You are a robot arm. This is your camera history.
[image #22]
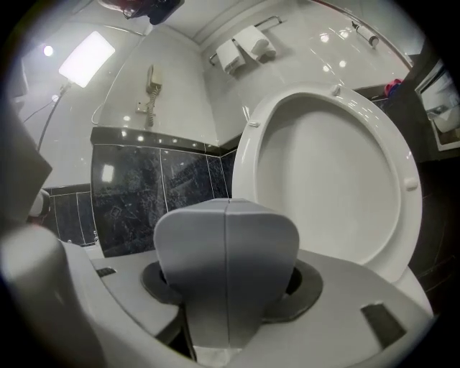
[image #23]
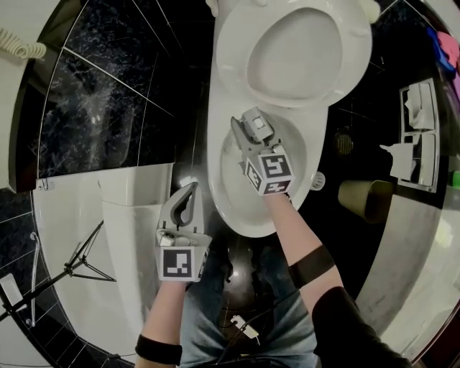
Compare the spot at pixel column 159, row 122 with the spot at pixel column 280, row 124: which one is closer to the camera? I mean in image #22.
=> the spot at pixel column 280, row 124
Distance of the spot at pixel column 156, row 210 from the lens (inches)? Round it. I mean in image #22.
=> 12 in
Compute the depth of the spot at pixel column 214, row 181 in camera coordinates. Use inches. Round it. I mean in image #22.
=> 22 in
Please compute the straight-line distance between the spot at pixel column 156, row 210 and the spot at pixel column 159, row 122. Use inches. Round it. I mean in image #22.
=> 14 in
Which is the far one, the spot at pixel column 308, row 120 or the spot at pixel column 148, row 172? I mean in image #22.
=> the spot at pixel column 148, row 172
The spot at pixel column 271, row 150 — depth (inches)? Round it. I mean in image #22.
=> 8 in
